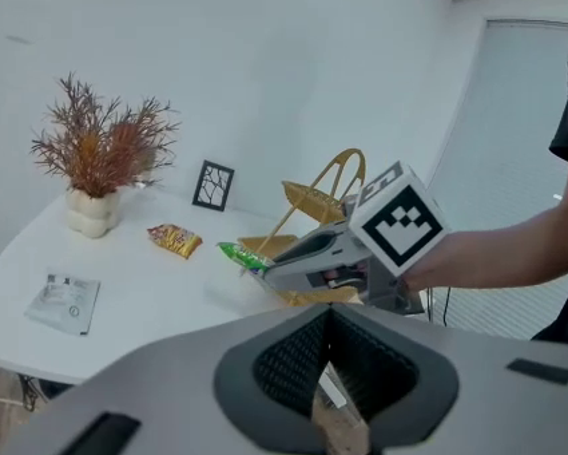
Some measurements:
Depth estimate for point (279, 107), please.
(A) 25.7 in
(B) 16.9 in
A

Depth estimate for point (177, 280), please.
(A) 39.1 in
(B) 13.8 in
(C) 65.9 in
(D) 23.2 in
B

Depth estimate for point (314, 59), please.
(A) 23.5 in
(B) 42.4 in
A

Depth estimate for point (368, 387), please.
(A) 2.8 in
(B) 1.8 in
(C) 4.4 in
A

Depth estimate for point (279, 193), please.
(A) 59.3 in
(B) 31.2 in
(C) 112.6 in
B

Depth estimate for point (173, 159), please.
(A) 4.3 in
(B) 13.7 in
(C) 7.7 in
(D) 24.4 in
D

